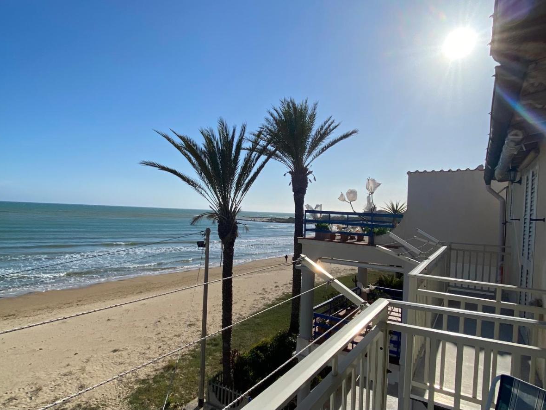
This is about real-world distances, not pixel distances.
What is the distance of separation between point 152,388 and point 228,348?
2084 millimetres

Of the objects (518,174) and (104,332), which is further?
(104,332)

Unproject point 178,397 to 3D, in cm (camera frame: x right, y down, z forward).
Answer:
(-218, 443, 706)

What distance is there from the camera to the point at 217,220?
8.39 meters

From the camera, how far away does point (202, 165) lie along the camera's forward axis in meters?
8.08

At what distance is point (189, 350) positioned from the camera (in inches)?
375

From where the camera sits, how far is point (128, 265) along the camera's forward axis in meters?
22.8

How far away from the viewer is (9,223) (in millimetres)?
41211

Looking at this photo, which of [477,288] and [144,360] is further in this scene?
[144,360]

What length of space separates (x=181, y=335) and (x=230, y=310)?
3.78 meters

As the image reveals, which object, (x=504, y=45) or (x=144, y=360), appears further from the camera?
(x=144, y=360)

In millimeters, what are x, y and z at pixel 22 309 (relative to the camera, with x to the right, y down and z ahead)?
(-10957, 4578, 13364)

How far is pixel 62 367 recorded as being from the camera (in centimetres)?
839

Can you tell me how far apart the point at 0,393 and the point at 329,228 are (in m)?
8.67

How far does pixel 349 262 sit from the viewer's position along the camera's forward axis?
675cm

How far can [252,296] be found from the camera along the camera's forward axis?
15.9 metres

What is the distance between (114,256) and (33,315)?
13.6 meters

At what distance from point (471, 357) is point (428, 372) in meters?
1.97

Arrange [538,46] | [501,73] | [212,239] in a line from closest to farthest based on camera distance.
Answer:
1. [538,46]
2. [501,73]
3. [212,239]

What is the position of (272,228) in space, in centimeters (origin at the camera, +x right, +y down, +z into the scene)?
(-15, 497, 6475)

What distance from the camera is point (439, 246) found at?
566 cm

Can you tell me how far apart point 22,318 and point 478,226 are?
16.7 metres

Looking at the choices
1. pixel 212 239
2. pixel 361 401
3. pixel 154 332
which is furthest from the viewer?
pixel 212 239
